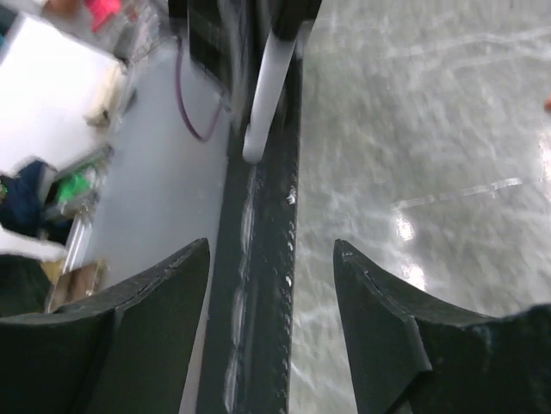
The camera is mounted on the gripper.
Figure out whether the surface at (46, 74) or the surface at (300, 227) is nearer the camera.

the surface at (300, 227)

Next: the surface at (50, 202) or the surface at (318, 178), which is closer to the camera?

The surface at (318, 178) is in front.

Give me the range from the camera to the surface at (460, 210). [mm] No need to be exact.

It's 285 mm away.

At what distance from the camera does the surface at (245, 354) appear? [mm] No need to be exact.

The camera is 351 mm from the surface at (245, 354).

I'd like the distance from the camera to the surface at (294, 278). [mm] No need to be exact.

Its depth is about 356 mm.

